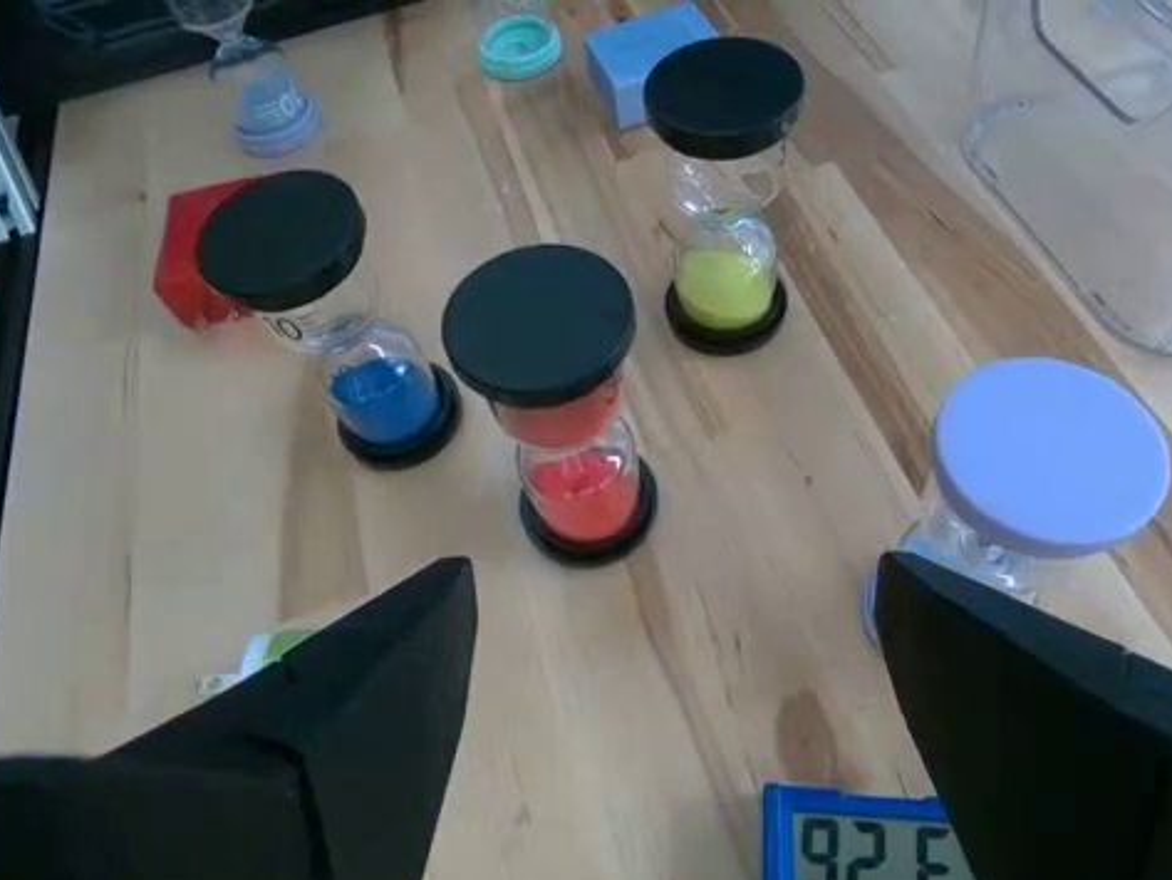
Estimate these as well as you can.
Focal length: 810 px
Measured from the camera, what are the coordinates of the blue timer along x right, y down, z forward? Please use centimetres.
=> (6.0, 10.1, 20.2)
